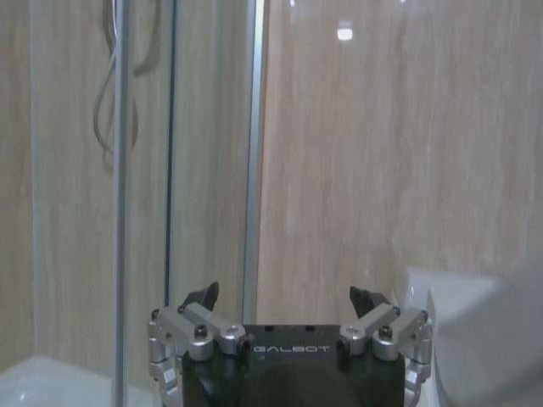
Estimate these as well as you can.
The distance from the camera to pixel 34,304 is 895 mm.
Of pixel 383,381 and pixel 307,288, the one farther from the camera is pixel 307,288.
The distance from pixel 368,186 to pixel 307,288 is 252 mm.
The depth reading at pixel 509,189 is 644 mm.
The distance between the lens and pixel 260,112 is 716 mm.
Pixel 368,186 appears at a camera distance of 694 mm.
